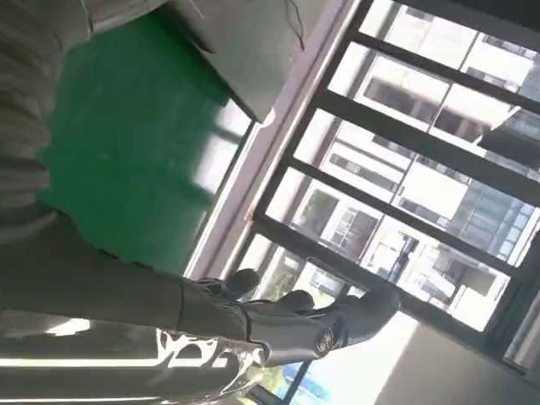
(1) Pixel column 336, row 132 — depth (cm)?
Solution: 301.8 cm
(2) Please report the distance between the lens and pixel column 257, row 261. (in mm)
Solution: 3102 mm
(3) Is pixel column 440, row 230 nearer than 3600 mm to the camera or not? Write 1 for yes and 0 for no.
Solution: 1
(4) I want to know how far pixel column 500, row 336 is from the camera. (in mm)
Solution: 2369 mm
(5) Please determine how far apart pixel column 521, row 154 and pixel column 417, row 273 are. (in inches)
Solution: 46.2 in
